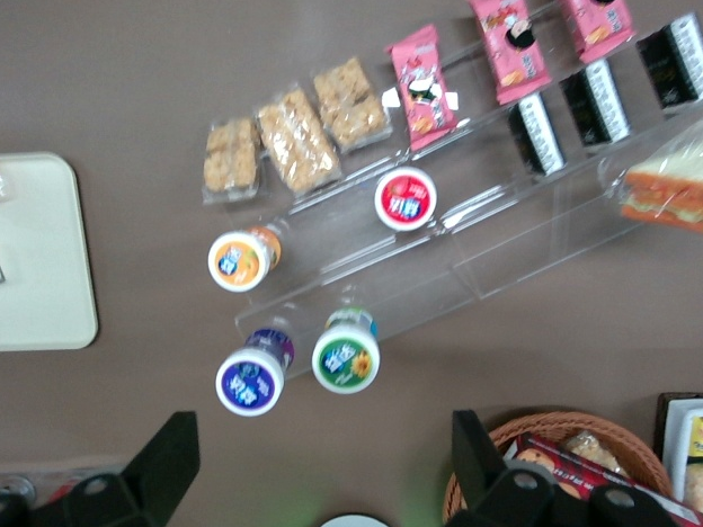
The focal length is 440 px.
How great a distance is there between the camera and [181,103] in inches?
21.84

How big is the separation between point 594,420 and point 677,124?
1.164 feet

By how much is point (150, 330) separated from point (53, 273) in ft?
0.51

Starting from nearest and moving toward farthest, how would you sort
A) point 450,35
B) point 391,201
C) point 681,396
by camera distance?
point 391,201, point 450,35, point 681,396

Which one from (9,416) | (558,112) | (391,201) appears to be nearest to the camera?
(391,201)

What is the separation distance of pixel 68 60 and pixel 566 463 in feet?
2.62

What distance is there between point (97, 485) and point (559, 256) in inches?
22.38

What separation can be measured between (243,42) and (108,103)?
19.3 centimetres

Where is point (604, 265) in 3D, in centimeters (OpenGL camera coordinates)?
(32.9, -0.2, -55.7)

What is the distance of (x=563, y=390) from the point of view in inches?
23.08

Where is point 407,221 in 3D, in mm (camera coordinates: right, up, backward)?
(51, 38, -395)

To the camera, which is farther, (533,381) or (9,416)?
(9,416)

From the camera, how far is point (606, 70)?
387mm

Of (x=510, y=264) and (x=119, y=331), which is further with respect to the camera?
(x=119, y=331)

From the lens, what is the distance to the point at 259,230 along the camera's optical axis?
18.50 inches

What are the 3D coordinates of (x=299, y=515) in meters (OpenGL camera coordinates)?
(-0.078, -0.375, -0.639)

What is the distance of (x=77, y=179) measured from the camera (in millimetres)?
578

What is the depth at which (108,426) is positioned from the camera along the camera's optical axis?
0.63 m

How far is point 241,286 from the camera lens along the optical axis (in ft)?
1.35

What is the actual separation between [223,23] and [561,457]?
0.68 metres

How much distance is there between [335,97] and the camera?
50.9 centimetres

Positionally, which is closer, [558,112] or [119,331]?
[558,112]

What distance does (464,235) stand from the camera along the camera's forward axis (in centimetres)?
55.9
